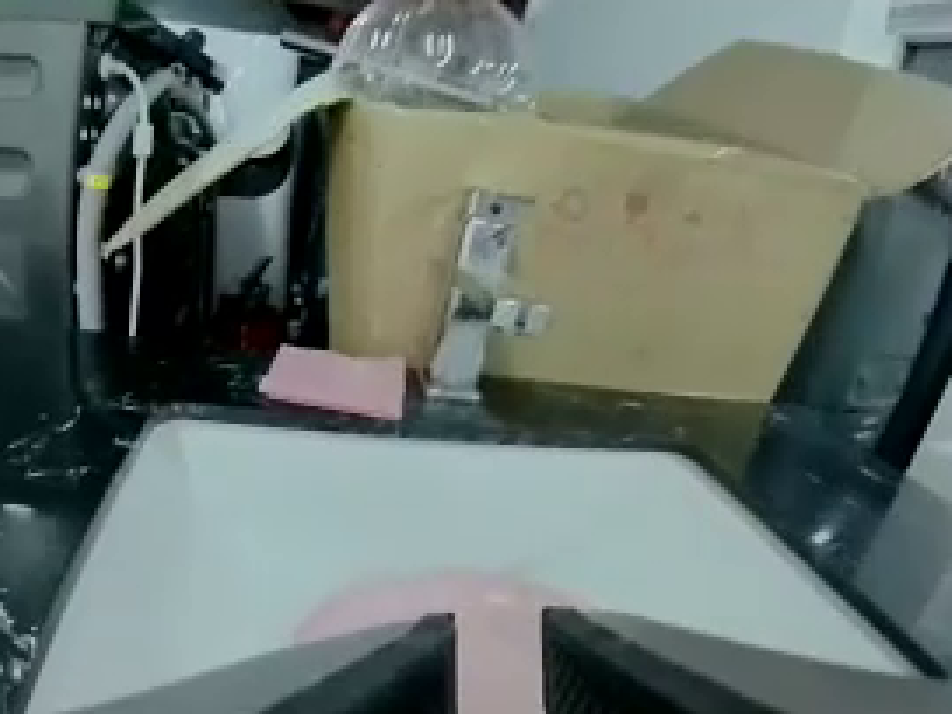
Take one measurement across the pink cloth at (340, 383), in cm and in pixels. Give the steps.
Actual size ≈ 10.8 cm
Edges: (268, 374), (404, 391)
Size in pixels = sqrt((404 - 268)^2 + (391 - 374)^2) = 137 px
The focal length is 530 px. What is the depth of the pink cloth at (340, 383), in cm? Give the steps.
Distance from the camera = focal length * actual size / size in pixels = 530 * 10.8 / 137 = 41.8 cm
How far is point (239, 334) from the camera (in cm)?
94.2
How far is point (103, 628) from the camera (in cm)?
17.2
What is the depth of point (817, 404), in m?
1.050
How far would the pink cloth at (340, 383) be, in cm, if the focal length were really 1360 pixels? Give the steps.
Distance from the camera = focal length * actual size / size in pixels = 1360 * 10.8 / 137 = 107.2 cm
